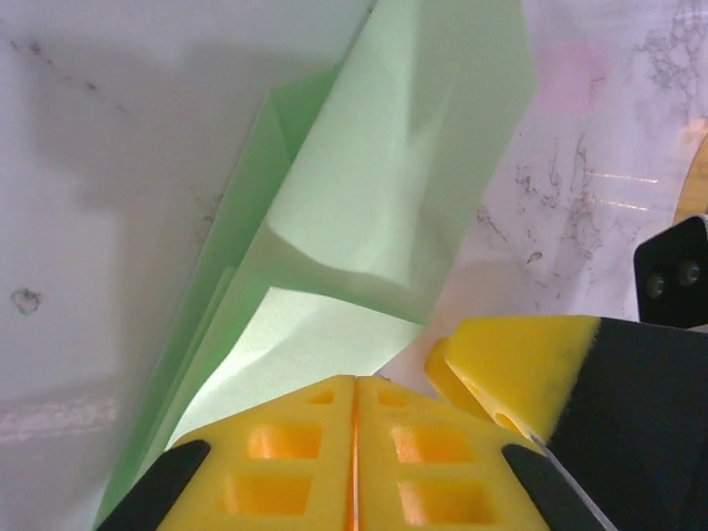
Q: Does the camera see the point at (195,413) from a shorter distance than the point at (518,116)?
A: Yes
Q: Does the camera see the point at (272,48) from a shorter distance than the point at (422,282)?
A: Yes
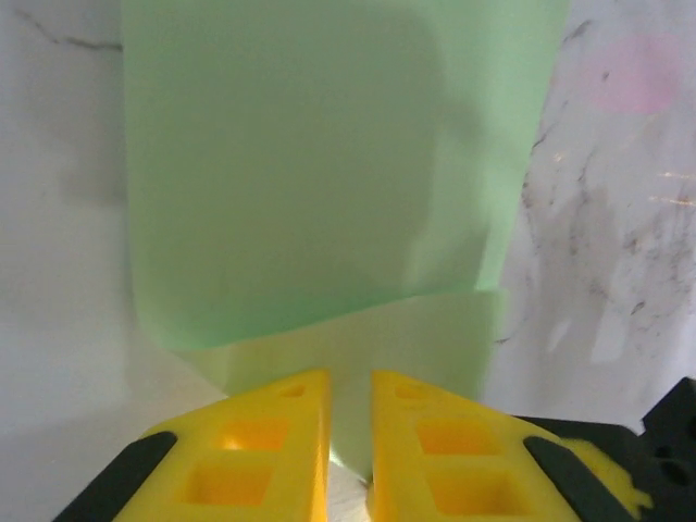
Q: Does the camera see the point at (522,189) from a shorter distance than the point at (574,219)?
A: Yes
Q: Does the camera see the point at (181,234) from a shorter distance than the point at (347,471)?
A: Yes
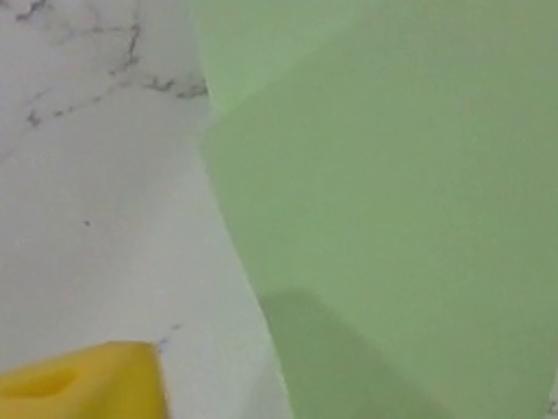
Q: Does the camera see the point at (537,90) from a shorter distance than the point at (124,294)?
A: Yes
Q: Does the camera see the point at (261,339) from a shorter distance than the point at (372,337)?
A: No
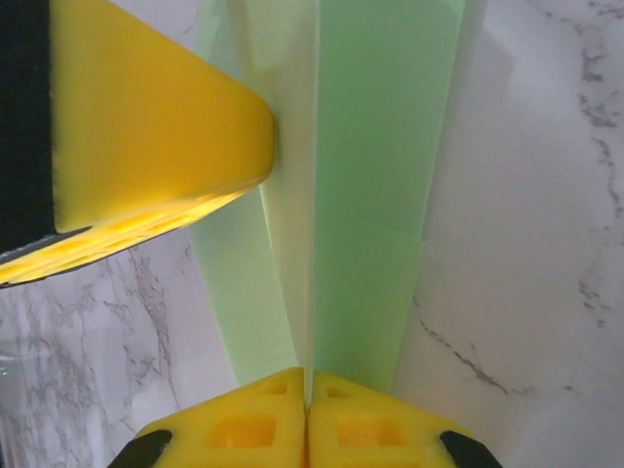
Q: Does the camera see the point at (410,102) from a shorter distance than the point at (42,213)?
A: No
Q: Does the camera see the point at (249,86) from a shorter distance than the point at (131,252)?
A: Yes
